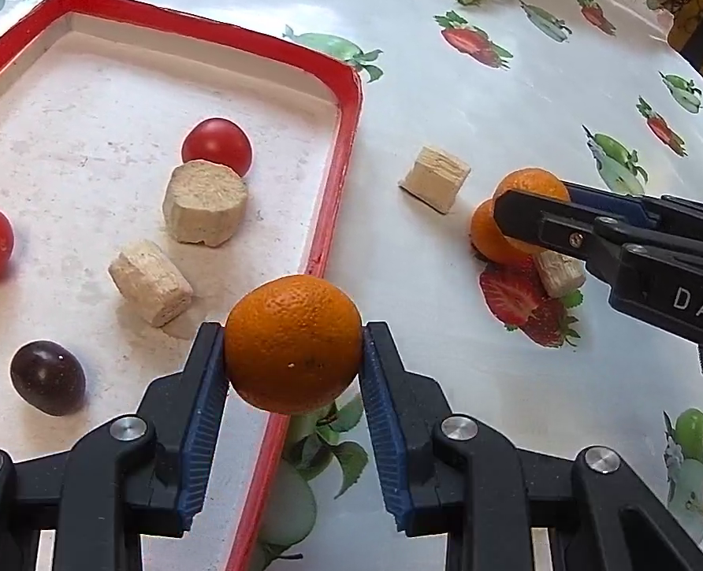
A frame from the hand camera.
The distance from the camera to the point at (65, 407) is 14 cm.
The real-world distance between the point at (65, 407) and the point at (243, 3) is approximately 32 cm.
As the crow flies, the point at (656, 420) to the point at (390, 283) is 19 cm.
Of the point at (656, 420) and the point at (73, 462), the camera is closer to the point at (73, 462).
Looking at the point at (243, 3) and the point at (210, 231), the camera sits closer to the point at (210, 231).
